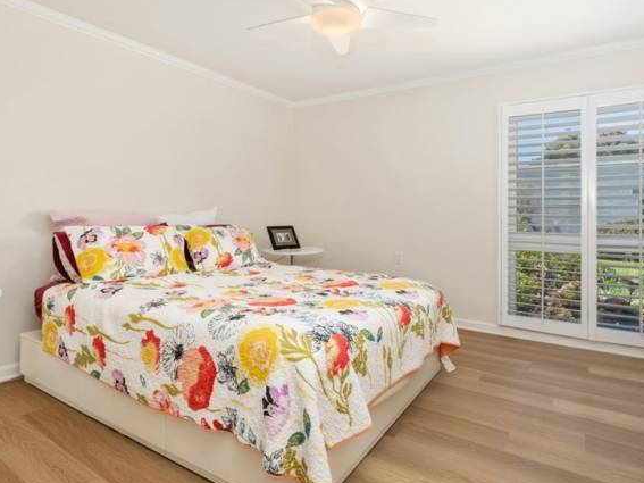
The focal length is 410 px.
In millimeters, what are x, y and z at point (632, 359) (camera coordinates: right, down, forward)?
(2330, 884, 3094)

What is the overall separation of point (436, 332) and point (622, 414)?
1.05 metres

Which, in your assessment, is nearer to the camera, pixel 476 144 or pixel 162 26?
pixel 162 26

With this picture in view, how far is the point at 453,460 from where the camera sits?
185 centimetres

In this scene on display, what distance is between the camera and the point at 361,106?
4364 mm

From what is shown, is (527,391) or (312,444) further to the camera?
(527,391)

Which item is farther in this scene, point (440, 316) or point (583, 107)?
point (583, 107)

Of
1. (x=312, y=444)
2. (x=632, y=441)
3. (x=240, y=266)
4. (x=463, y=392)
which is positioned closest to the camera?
(x=312, y=444)

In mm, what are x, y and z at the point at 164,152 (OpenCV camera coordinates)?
(-1356, -764, 3475)

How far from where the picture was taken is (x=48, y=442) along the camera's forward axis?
195 cm

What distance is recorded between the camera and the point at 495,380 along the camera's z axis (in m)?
2.71

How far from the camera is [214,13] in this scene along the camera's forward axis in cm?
267

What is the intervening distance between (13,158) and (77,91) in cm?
66

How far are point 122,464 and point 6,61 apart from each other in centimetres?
249

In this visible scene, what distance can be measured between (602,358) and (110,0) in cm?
427

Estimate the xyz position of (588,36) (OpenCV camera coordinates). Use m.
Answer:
(1.99, -1.53, 2.98)

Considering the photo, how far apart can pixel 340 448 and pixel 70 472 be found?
1.14 m

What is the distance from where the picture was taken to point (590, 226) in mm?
3256

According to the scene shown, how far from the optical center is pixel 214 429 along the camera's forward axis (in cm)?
158

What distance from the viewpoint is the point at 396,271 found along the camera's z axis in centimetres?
421

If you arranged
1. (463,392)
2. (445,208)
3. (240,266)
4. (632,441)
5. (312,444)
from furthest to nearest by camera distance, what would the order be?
(445,208)
(240,266)
(463,392)
(632,441)
(312,444)

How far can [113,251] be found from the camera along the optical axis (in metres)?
2.58

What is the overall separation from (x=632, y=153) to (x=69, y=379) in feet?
13.4
